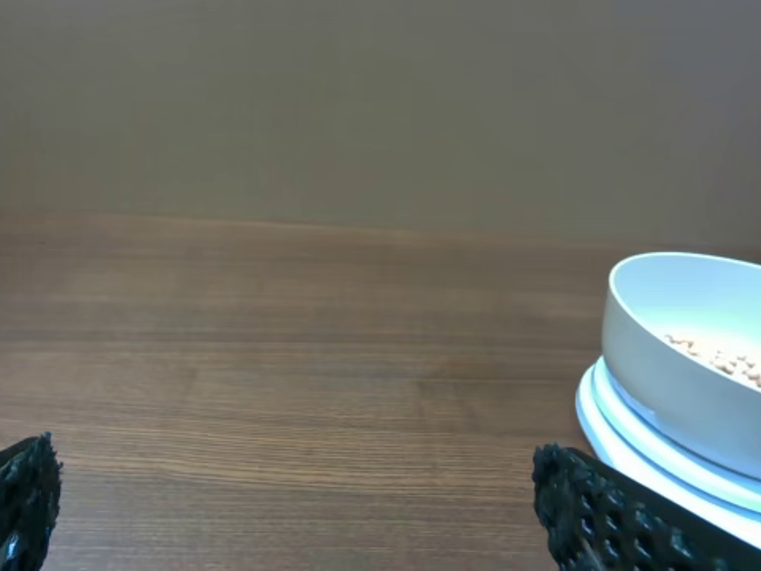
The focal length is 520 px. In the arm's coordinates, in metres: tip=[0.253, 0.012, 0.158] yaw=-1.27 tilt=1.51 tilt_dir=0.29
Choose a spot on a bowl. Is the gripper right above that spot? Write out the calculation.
Bowl: at (714, 381)
Spot straight below the gripper: below the image
Error right in the image ≈ 0.195 m
Error up in the image ≈ 0.122 m
Image right, in the arm's axes = (cos(yaw), sin(yaw)) = (cos(-1.27), sin(-1.27)) = (0.296, -0.955)
Image up, in the arm's axes = (-sin(yaw), cos(yaw)) = (0.955, 0.296)
Move = error right × image right + error up × image up = 0.195 × (0.296, -0.955) + 0.122 × (0.955, 0.296) = (0.174, -0.150) m
Target = tip + move = (0.253, 0.012) + (0.174, -0.150) = (0.427, -0.138) m
Length of the move = √(0.174² + (-0.150)²) = 0.230 m
Lined up (within 0.02 m)? 0.230 ≥ 0.02, so no
